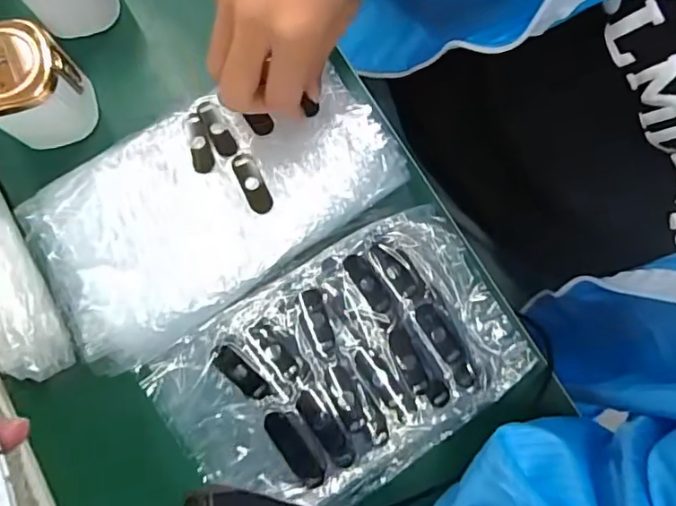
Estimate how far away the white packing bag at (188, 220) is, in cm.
34.2
